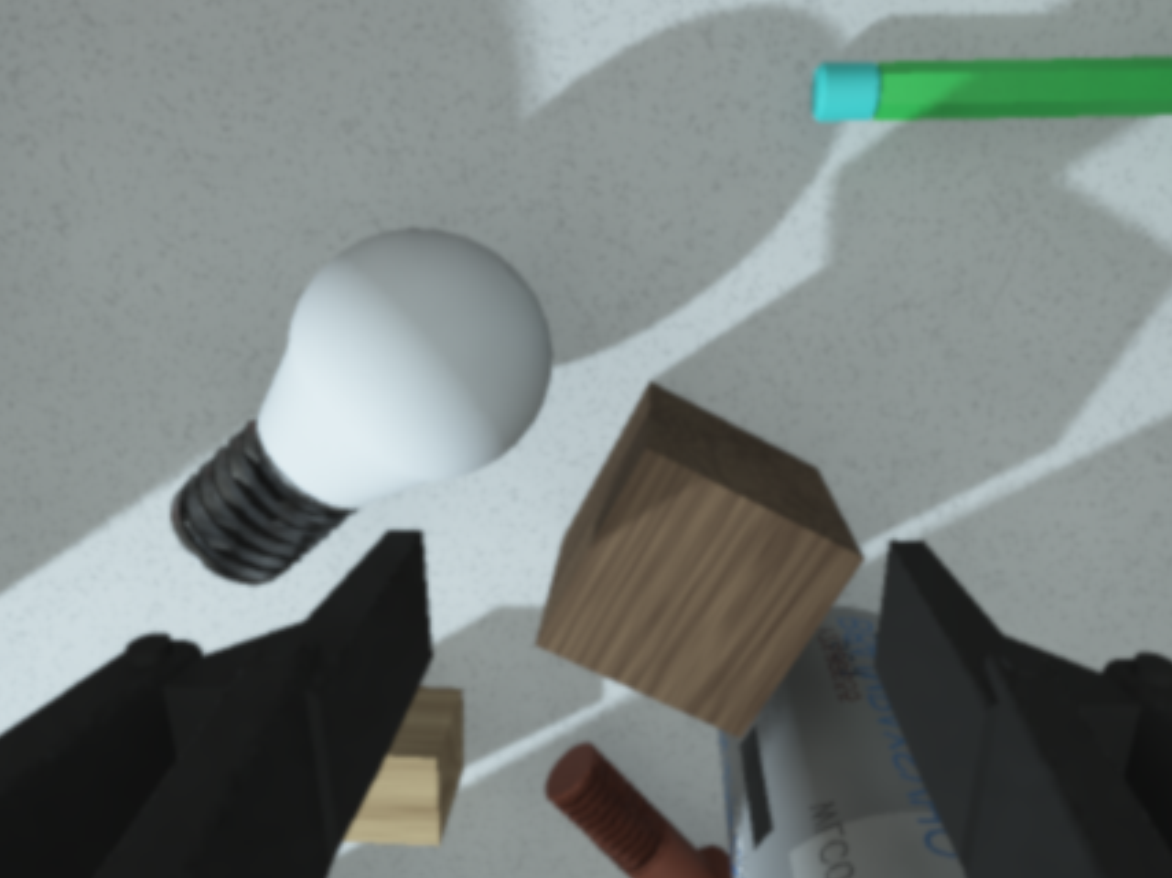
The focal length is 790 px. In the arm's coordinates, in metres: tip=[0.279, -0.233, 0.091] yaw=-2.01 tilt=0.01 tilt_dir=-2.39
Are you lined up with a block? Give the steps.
Block: pixel (698, 563)
Where the gripper would land: (655, 580)
Gap right in the picture ≈ 0.008 m
Gap up in the picture ≈ 0.004 m
Picture right, in the arm's axes = (cos(yaw), sin(yaw)) = (cos(-2.01), sin(-2.01)) = (-0.425, -0.905)
Picture up, in the arm's axes = (-sin(yaw), cos(yaw)) = (0.905, -0.425)
Move = gap right × picture right + gap up × picture up = 0.008 × (-0.425, -0.905) + 0.004 × (0.905, -0.425) = (0.000, -0.009) m
Target = tip + move = (0.279, -0.233) + (0.000, -0.009) = (0.279, -0.242) m
Length of the move = √(0.000² + (-0.009)²) = 0.009 m
Lined up (within 0.02 m)? 0.009 < 0.02, so yes
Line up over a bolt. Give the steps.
Bolt: pixel (640, 835)
Where the gripper would land: (655, 580)
Gap right in the picture ≈ -0.002 m
Gap up in the picture ≈ -0.080 m
Picture right, in the arm's axes = (cos(yaw), sin(yaw)) = (cos(-2.01), sin(-2.01)) = (-0.425, -0.905)
Picture up, in the arm's axes = (-sin(yaw), cos(yaw)) = (0.905, -0.425)
Move = gap right × picture right + gap up × picture up = -0.002 × (-0.425, -0.905) + (-0.080) × (0.905, -0.425) = (-0.072, 0.036) m
Target = tip + move = (0.279, -0.233) + (-0.072, 0.036) = (0.207, -0.197) m
Length of the move = √((-0.072)² + 0.036²) = 0.080 m
Lined up already (within 0.02 m)? 0.080 ≥ 0.02, so no
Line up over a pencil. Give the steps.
Pencil: pixel (1088, 86)
Where the gripper would land: (655, 580)
Gap right in the picture ≈ 0.077 m
Gap up in the picture ≈ 0.083 m
Picture right, in the arm's axes = (cos(yaw), sin(yaw)) = (cos(-2.01), sin(-2.01)) = (-0.425, -0.905)
Picture up, in the arm's axes = (-sin(yaw), cos(yaw)) = (0.905, -0.425)
Move = gap right × picture right + gap up × picture up = 0.077 × (-0.425, -0.905) + 0.083 × (0.905, -0.425) = (0.042, -0.105) m
Target = tip + move = (0.279, -0.233) + (0.042, -0.105) = (0.321, -0.338) m
Length of the move = √(0.042² + (-0.105)²) = 0.113 m
Lined up already (within 0.02 m)? 0.113 ≥ 0.02, so no
